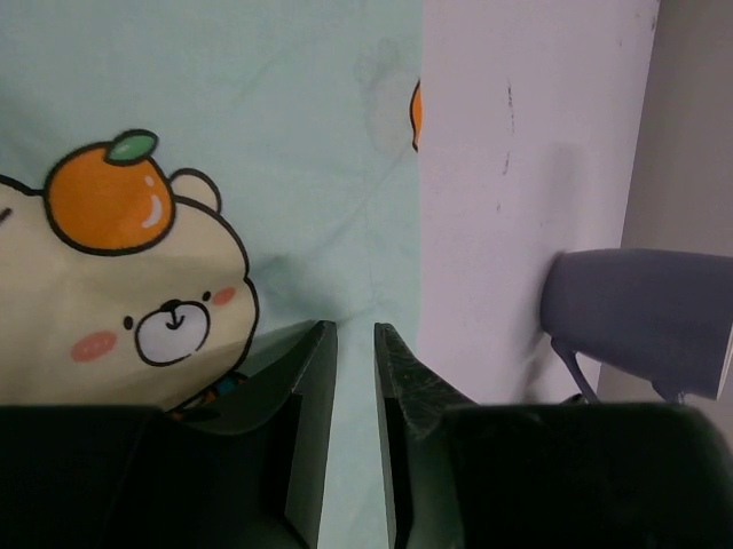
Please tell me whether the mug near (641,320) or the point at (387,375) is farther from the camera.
the mug near (641,320)
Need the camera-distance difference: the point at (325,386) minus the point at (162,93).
33 mm
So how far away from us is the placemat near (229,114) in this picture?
112 mm
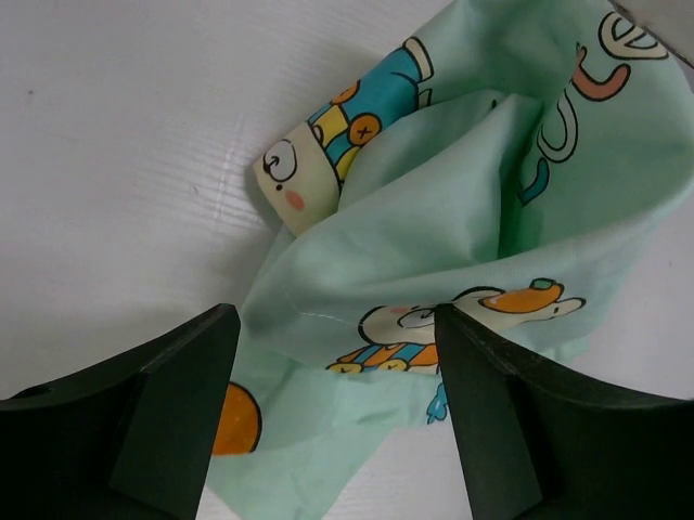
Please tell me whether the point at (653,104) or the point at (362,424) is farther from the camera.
the point at (362,424)
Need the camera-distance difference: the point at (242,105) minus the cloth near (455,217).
52 mm
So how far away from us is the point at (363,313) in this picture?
138 mm
